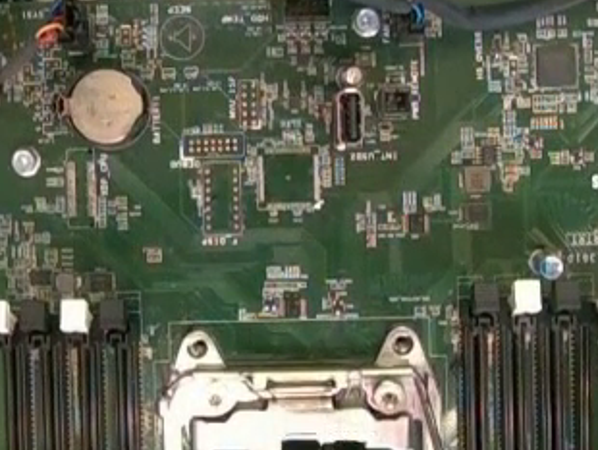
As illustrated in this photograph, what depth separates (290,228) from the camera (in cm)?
21.0

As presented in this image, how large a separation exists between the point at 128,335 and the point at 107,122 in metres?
0.056

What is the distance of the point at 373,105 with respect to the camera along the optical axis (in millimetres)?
207

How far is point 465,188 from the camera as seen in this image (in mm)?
209

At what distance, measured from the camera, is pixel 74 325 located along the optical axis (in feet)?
0.636

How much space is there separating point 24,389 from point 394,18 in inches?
5.60

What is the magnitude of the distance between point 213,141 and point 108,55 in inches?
1.47

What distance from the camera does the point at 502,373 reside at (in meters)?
0.210

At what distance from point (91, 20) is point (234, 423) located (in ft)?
0.380

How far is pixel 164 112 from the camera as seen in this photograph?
0.208 metres

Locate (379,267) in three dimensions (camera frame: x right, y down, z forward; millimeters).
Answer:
(22, 11, 211)

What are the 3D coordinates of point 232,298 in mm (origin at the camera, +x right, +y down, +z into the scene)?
(-18, 20, 211)

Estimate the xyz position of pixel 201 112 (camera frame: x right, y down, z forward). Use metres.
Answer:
(-0.027, -0.031, 0.208)

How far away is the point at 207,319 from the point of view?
0.692 ft

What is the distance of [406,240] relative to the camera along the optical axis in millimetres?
210

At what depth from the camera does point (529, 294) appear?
0.633 feet

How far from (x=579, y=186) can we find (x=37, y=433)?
0.533 feet

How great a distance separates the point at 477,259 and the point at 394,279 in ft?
0.076
